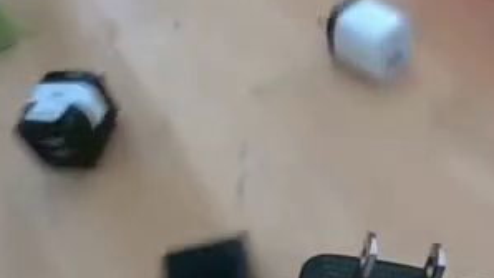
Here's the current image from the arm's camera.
Depth estimate for the white charger located at (370, 28), please. (in cm) No need to be exact. Just the number. 26
What's the white charger located at (370, 28)'s width? (in cm) No need to be exact. Just the number. 4
